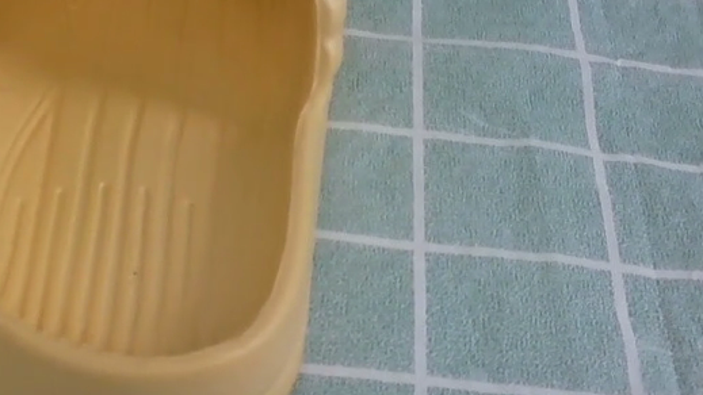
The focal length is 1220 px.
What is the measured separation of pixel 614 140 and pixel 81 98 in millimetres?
140

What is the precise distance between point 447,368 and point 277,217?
1.94 inches

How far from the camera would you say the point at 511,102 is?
1.087 ft

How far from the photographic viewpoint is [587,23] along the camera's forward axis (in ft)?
1.20

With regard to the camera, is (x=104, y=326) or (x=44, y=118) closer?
(x=104, y=326)

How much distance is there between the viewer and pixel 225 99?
0.977ft

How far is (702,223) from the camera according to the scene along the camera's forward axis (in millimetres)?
308

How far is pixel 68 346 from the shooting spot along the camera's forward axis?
0.21 metres

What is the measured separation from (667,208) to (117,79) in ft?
0.46

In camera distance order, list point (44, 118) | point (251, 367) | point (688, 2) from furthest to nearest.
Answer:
point (688, 2)
point (44, 118)
point (251, 367)

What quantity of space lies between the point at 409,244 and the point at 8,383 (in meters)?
0.11

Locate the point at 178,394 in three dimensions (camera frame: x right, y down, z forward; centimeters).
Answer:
(-3.1, 3.5, 21.8)

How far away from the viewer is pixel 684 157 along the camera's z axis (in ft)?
1.07

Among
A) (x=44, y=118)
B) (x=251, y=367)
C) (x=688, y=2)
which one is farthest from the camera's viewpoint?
(x=688, y=2)

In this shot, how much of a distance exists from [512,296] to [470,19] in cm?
10.6

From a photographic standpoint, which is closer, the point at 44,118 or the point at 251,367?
the point at 251,367

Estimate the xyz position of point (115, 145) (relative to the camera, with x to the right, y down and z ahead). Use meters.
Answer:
(-0.055, -0.012, 0.281)

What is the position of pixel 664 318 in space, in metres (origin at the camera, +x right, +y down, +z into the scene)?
(0.072, 0.028, 0.284)

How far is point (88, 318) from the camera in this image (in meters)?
0.24

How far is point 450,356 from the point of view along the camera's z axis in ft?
0.88

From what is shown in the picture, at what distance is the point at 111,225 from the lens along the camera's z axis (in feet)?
0.87

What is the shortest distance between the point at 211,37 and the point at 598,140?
0.346 ft
